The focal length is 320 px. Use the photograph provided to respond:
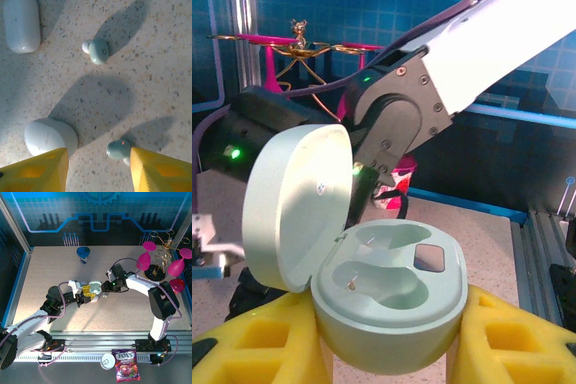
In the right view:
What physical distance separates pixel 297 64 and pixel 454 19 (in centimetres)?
62.1

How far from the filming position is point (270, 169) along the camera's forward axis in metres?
0.070

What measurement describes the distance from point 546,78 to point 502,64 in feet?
1.525

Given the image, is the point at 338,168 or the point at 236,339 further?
the point at 338,168

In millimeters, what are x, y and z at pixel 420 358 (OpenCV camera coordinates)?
(9, 41, 76)

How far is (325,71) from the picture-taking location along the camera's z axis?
0.743 m

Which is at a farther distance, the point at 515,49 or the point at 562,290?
the point at 562,290

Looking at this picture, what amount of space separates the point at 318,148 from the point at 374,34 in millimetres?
674

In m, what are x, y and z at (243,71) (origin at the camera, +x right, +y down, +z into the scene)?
(-0.348, -0.300, 0.777)

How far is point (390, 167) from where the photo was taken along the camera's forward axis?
227 millimetres

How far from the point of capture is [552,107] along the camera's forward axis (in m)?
0.625

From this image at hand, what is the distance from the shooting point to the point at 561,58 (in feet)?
1.926

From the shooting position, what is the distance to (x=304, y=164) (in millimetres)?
84

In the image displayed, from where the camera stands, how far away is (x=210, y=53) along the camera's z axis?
2.272 feet

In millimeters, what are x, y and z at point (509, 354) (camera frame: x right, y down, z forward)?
(25, 32, 62)

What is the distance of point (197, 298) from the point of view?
1.316 feet

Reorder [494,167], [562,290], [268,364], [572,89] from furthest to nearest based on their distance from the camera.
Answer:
[494,167] > [572,89] > [562,290] > [268,364]

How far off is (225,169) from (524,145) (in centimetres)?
61.5

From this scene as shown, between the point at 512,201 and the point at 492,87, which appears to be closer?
the point at 492,87

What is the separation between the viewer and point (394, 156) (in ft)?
0.731

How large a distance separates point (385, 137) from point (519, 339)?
0.531 ft

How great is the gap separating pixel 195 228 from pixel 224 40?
65.7cm

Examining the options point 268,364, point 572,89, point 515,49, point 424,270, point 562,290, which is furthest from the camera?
point 572,89
